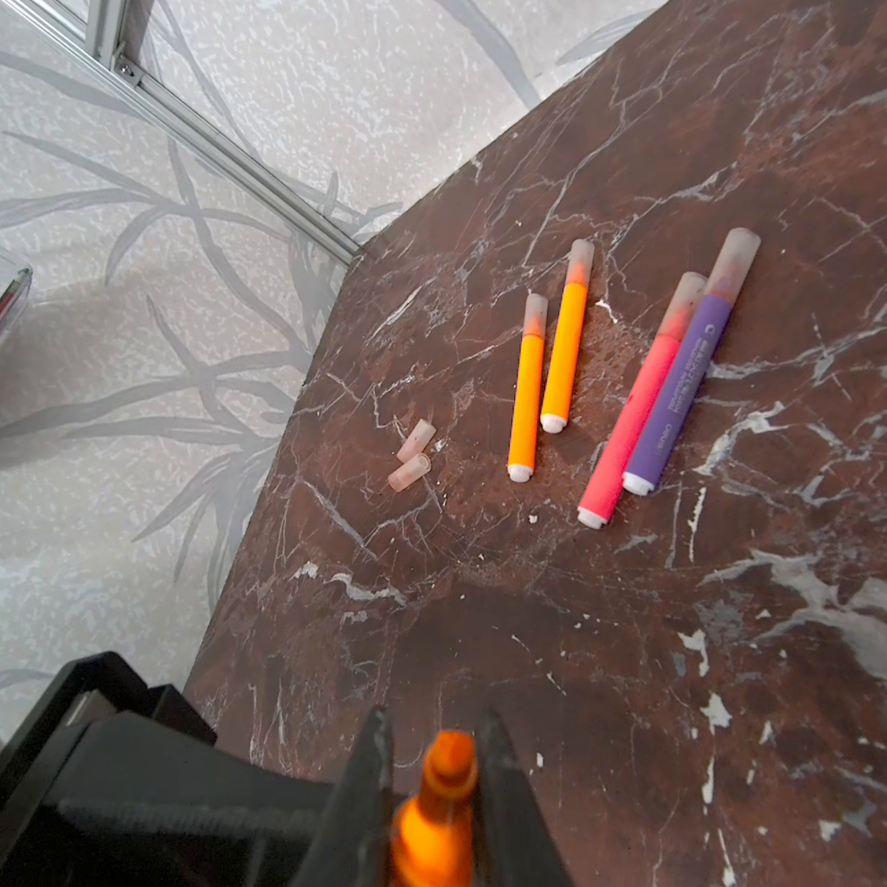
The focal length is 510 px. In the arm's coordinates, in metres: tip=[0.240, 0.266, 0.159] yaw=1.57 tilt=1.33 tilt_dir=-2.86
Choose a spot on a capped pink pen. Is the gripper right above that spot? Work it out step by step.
Capped pink pen: pixel (632, 424)
Spot straight below the gripper: (760, 813)
Gap right in the picture ≈ 0.011 m (measured in the arm's xy plane; from this camera angle, the point appears left of the landing spot)
Gap up in the picture ≈ 0.150 m
Picture right, in the arm's axes = (cos(yaw), sin(yaw)) = (cos(1.57), sin(1.57)) = (0.001, 1.000)
Picture up, in the arm's axes = (-sin(yaw), cos(yaw)) = (-1.000, 0.001)
Move = gap right · picture right + gap up · picture up = 0.011 · (0.001, 1.000) + 0.150 · (-1.000, 0.001) = (-0.150, 0.011) m
Target = tip + move = (0.240, 0.266) + (-0.150, 0.011) = (0.090, 0.277) m
Distance to move = √((-0.150)² + 0.011²) = 0.150 m
Lined up (within 0.02 m)? 0.150 ≥ 0.02, so no
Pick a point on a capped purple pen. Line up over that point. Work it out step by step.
Capped purple pen: pixel (682, 386)
Spot straight below the gripper: (760, 813)
Gap right in the picture ≈ 0.038 m (measured in the arm's xy plane; from this camera angle, the point appears left of the landing spot)
Gap up in the picture ≈ 0.154 m
Picture right, in the arm's axes = (cos(yaw), sin(yaw)) = (cos(1.57), sin(1.57)) = (0.001, 1.000)
Picture up, in the arm's axes = (-sin(yaw), cos(yaw)) = (-1.000, 0.001)
Move = gap right · picture right + gap up · picture up = 0.038 · (0.001, 1.000) + 0.154 · (-1.000, 0.001) = (-0.154, 0.038) m
Target = tip + move = (0.240, 0.266) + (-0.154, 0.038) = (0.086, 0.304) m
Distance to move = √((-0.154)² + 0.038²) = 0.159 m
Lined up before moving (within 0.02 m)? 0.159 ≥ 0.02, so no
